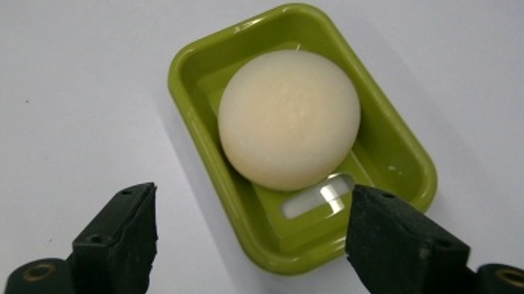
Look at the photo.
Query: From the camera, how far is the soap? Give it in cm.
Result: About 14.6 cm from the camera.
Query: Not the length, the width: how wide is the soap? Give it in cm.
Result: 6.6 cm or so.
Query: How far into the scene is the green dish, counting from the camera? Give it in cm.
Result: The green dish sits about 15.8 cm away.
